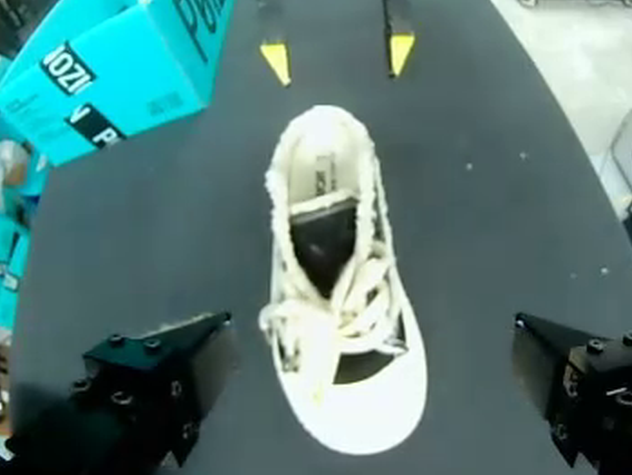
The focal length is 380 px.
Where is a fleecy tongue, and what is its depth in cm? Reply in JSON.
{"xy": [321, 231], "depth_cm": 21.6}
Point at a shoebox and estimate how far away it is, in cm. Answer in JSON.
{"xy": [120, 60], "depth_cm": 32.8}
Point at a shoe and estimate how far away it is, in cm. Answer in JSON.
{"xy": [337, 323], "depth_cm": 19.1}
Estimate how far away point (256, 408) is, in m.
0.243
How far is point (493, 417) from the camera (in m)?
0.219
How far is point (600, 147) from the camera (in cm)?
114.4
